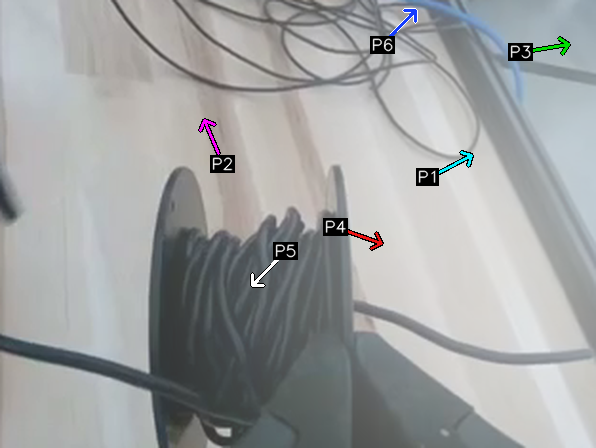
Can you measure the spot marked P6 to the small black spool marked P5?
Just about 401mm.
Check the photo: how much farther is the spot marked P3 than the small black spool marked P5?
Looks like 2367mm.
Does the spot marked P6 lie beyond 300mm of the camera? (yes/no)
Yes.
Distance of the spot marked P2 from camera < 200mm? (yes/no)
No.
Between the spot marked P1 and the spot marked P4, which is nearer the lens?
The spot marked P4 sits closer.
